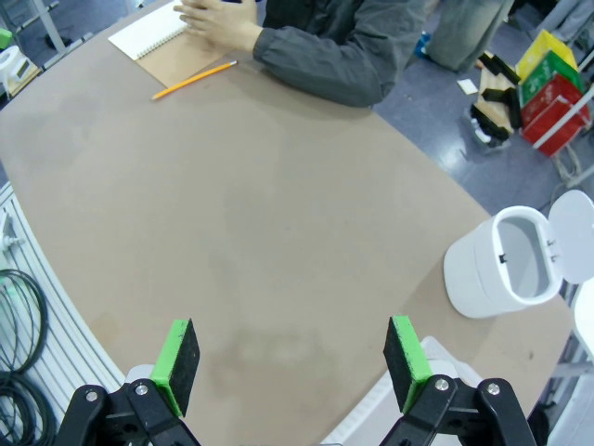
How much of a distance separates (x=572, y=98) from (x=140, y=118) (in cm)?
212.2

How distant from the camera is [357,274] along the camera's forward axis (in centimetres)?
47.5

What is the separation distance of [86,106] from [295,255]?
497mm

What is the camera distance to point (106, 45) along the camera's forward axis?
59.8 centimetres

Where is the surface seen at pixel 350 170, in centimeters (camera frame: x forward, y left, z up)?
(53.2, -8.5, 9.7)

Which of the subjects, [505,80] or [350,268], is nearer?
[350,268]

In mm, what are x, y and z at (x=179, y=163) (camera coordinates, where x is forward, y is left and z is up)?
(510, 188, 107)

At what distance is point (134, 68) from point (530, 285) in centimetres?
81.3

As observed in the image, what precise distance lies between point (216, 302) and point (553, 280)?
1.532ft

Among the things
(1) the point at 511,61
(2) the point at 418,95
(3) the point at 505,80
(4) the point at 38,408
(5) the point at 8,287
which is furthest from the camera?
(1) the point at 511,61

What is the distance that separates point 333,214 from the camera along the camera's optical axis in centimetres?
50.3

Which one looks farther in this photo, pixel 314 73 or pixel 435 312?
pixel 314 73

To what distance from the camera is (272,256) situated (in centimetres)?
47.2

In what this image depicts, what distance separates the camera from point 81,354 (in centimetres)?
51.4

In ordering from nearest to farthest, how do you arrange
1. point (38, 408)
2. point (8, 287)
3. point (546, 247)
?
point (546, 247)
point (38, 408)
point (8, 287)

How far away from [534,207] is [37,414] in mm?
2268

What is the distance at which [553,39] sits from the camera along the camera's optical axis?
152.2 centimetres

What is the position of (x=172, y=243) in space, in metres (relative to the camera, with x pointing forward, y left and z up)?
(0.465, 0.181, -0.019)

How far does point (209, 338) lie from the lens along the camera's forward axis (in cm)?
42.6

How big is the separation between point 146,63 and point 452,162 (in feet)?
5.073

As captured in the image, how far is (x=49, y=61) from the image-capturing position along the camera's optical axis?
158.2 cm

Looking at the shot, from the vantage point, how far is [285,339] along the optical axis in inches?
17.14

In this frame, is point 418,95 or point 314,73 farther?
point 418,95
